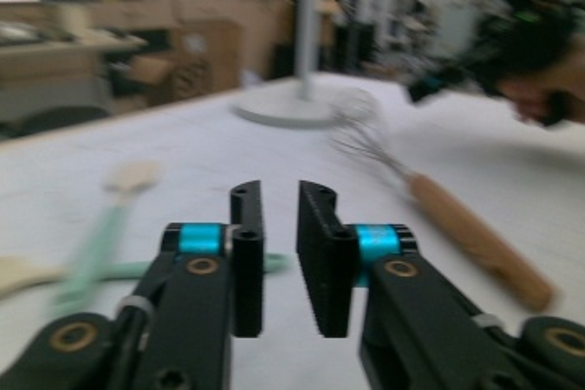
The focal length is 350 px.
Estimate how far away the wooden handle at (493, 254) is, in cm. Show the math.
Actual size: about 11.7 cm
Opposite edges: (409, 179), (548, 303)
Size in the image = sqrt((548 - 409)^2 + (303 - 179)^2) = 186 px
Depth = focal length * actual size / size in the image = 350 * 11.7 / 186 = 22.0 cm
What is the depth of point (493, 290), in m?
0.191
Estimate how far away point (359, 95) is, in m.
0.530
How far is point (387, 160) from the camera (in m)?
0.342
